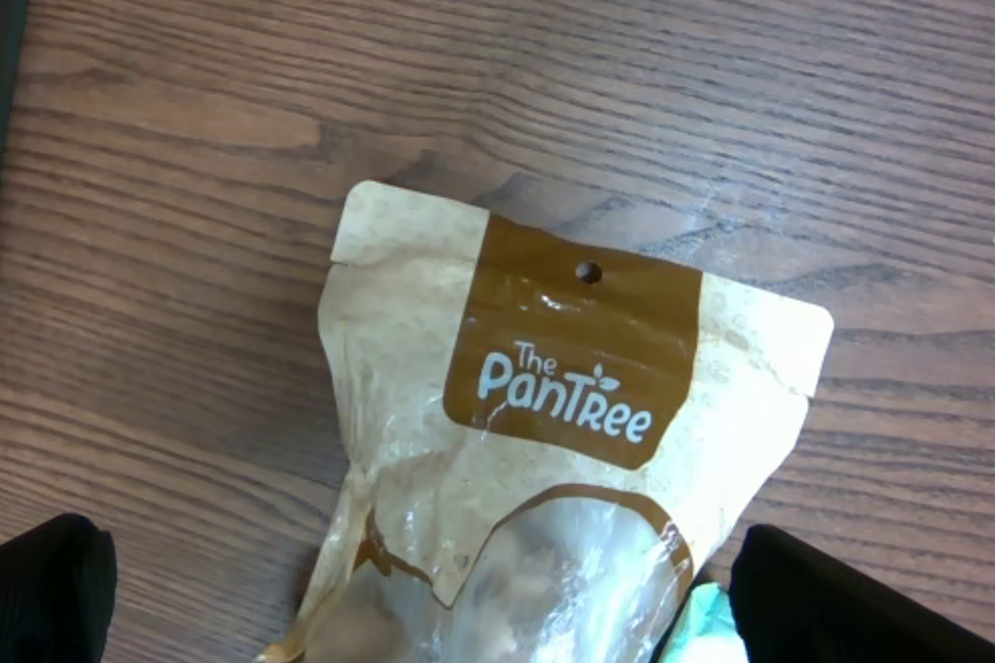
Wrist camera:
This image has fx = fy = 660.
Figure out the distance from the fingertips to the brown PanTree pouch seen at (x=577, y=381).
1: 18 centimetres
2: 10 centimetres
2
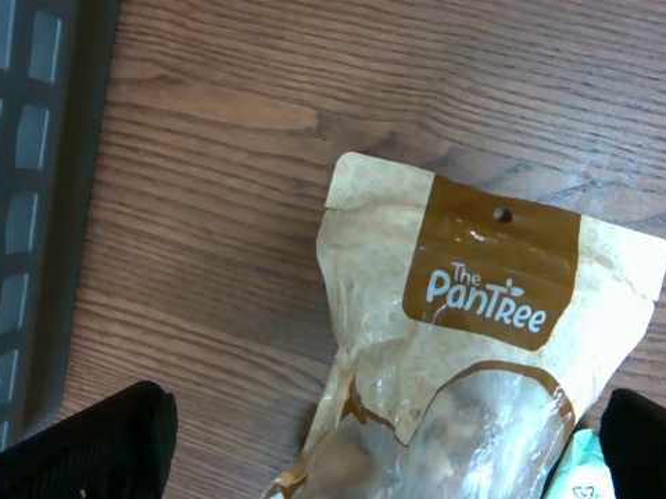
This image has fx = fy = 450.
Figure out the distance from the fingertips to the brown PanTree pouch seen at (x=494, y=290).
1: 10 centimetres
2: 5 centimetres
1
